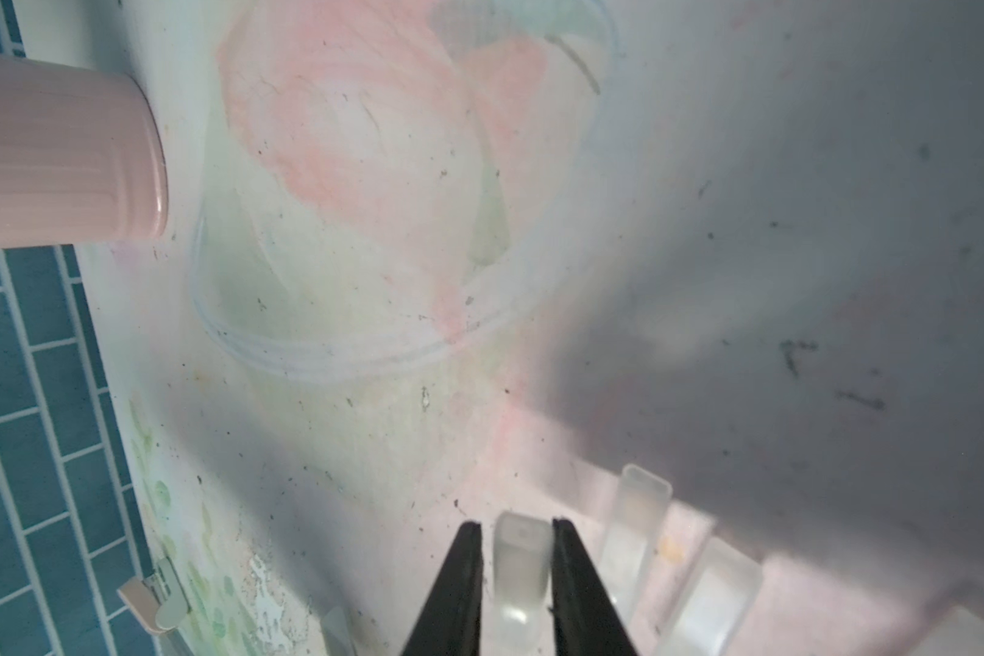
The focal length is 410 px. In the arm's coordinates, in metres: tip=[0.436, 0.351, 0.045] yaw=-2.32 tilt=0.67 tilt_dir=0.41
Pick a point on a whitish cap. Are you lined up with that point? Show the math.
Whitish cap: at (521, 563)
Where the gripper would land if lowered straight down: (565, 476)
Gap right in the picture ≈ 0.008 m, ignoring height (the point only appears left of the landing spot because of the viewpoint)
Gap up in the picture ≈ 0.002 m
Picture right, in the arm's axes = (cos(yaw), sin(yaw)) = (cos(-2.32), sin(-2.32)) = (-0.681, -0.732)
Picture up, in the arm's axes = (-sin(yaw), cos(yaw)) = (0.732, -0.681)
Move = gap right × picture right + gap up × picture up = 0.008 × (-0.681, -0.732) + 0.002 × (0.732, -0.681) = (-0.004, -0.007) m
Goal = tip + move = (0.436, 0.351) + (-0.004, -0.007) = (0.432, 0.344) m
Distance to move = √((-0.004)² + (-0.007)²) = 0.008 m
Lined up (within 0.02 m)? 0.008 < 0.02, so yes
